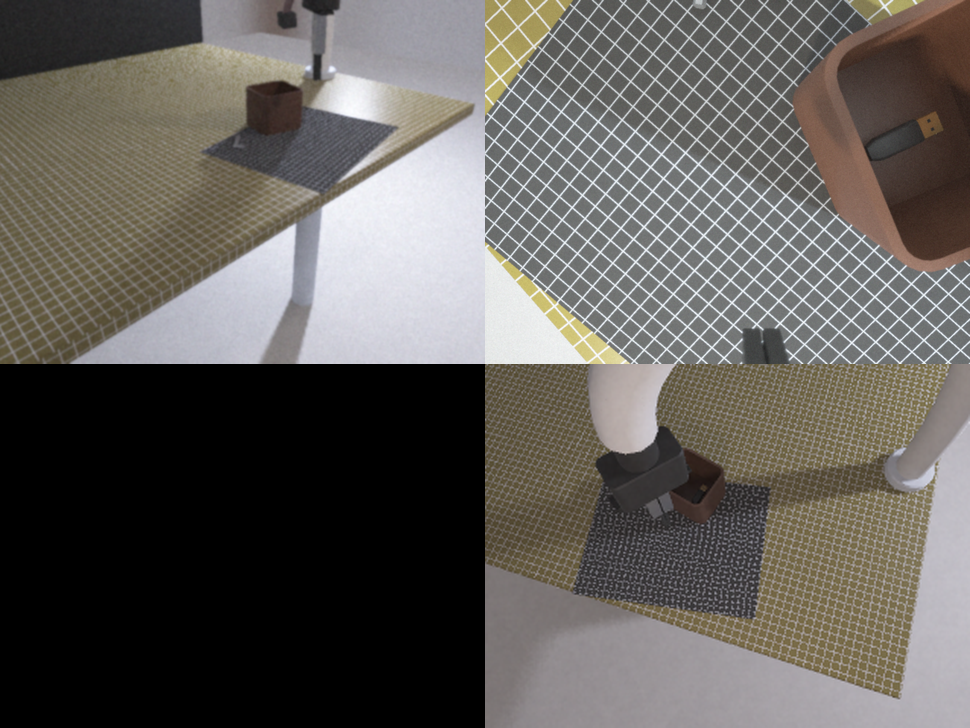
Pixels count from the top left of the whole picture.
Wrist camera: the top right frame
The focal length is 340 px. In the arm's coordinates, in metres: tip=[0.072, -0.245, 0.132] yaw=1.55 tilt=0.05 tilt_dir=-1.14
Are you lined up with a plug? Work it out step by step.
Plug: at (903, 137)
Going straight down, the gripper lands at: (751, 238)
Offset right in the image: about 0.086 m
Offset up in the image: about 0.064 m
Image right, in the arm's axes = (cos(yaw), sin(yaw)) = (cos(1.55), sin(1.55)) = (0.021, 1.000)
Image up, in the arm's axes = (-sin(yaw), cos(yaw)) = (-1.000, 0.021)
Move = offset right * image right + offset up * image up = 0.086 * (0.021, 1.000) + 0.064 * (-1.000, 0.021) = (-0.062, 0.087) m
New position = tip + move = (0.072, -0.245) + (-0.062, 0.087) = (0.010, -0.158) m
Length of the move = sqrt((-0.062)^2 + 0.087^2) = 0.107 m
Lined up (within 0.02 m)? 0.107 >= 0.02, so no
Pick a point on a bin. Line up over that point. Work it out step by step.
Bin: at (883, 104)
Going straight down, the gripper lands at: (751, 238)
Offset right in the image: about 0.077 m
Offset up in the image: about 0.083 m
Image right, in the arm's axes = (cos(yaw), sin(yaw)) = (cos(1.55), sin(1.55)) = (0.021, 1.000)
Image up, in the arm's axes = (-sin(yaw), cos(yaw)) = (-1.000, 0.021)
Move = offset right * image right + offset up * image up = 0.077 * (0.021, 1.000) + 0.083 * (-1.000, 0.021) = (-0.081, 0.079) m
New position = tip + move = (0.072, -0.245) + (-0.081, 0.079) = (-0.009, -0.166) m
Length of the move = sqrt((-0.081)^2 + 0.079^2) = 0.113 m
Lined up before moving (within 0.02 m)? 0.113 >= 0.02, so no
